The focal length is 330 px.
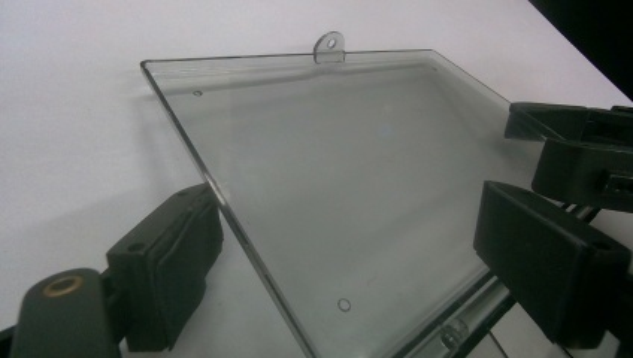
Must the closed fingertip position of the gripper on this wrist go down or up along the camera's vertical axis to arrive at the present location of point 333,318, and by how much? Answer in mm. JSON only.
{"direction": "down", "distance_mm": 35}

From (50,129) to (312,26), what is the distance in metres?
0.147

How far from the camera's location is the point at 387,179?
0.510 feet

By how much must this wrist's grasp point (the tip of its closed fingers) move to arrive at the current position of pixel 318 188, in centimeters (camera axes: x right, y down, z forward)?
(-0.9, -0.4, 1.7)

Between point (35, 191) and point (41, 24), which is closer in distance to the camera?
point (35, 191)

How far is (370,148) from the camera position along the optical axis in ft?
0.537

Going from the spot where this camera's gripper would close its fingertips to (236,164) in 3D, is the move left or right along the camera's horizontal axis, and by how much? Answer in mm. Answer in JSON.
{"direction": "left", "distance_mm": 40}

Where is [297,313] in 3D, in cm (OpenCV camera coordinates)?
(-0.6, 4.4, 10.6)

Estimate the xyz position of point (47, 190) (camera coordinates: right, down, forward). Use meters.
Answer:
(-0.083, 0.003, 0.098)

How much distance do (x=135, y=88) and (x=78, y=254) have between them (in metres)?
0.067

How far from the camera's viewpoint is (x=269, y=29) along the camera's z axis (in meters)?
0.180

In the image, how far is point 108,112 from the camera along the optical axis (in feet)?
0.389

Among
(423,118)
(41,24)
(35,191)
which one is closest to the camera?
(35,191)

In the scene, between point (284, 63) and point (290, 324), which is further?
point (284, 63)

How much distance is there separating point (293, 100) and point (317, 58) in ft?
0.131

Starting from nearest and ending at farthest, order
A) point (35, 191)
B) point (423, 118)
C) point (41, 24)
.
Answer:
1. point (35, 191)
2. point (41, 24)
3. point (423, 118)

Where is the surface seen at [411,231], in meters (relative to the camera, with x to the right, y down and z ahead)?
(0.041, 0.023, 0.140)

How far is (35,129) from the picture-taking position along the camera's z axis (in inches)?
4.16

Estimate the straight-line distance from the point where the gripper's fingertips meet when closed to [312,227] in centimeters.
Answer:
1.5

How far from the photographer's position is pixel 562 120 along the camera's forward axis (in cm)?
17.7

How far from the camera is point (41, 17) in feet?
0.417

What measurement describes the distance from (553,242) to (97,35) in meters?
0.171

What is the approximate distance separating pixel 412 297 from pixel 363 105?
0.105m

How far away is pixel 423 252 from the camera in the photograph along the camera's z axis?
13.5cm

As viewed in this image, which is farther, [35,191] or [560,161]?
[560,161]

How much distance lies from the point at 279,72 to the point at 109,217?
0.104 m

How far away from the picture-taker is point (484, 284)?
0.444 ft
